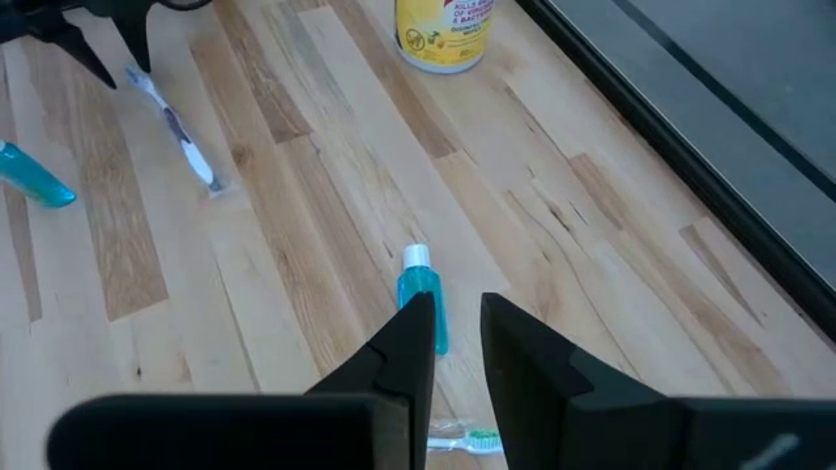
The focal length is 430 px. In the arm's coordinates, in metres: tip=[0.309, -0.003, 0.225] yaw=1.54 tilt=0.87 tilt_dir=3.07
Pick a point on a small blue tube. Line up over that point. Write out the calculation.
Small blue tube: pixel (24, 174)
Spot straight below the gripper: (416, 417)
Error right in the picture ≈ -0.318 m
Error up in the picture ≈ 0.169 m
Picture right, in the arm's axes = (cos(yaw), sin(yaw)) = (cos(1.54), sin(1.54)) = (0.031, 1.000)
Picture up, in the arm's axes = (-sin(yaw), cos(yaw)) = (-1.000, 0.031)
Move = error right * picture right + error up * picture up = -0.318 * (0.031, 1.000) + 0.169 * (-1.000, 0.031) = (-0.179, -0.313) m
Target = tip + move = (0.309, -0.003) + (-0.179, -0.313) = (0.130, -0.316) m
Distance to move = sqrt((-0.179)^2 + (-0.313)^2) = 0.361 m
Lined up already (within 0.02 m)? 0.361 >= 0.02, so no
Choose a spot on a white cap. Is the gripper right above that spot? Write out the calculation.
White cap: pixel (416, 253)
Spot straight below the gripper: (416, 417)
Error right in the picture ≈ -0.003 m
Error up in the picture ≈ 0.124 m
Picture right, in the arm's axes = (cos(yaw), sin(yaw)) = (cos(1.54), sin(1.54)) = (0.031, 1.000)
Picture up, in the arm's axes = (-sin(yaw), cos(yaw)) = (-1.000, 0.031)
Move = error right * picture right + error up * picture up = -0.003 * (0.031, 1.000) + 0.124 * (-1.000, 0.031) = (-0.124, 0.001) m
Target = tip + move = (0.309, -0.003) + (-0.124, 0.001) = (0.185, -0.002) m
Distance to move = sqrt((-0.124)^2 + 0.001^2) = 0.124 m
Lined up (within 0.02 m)? 0.124 >= 0.02, so no
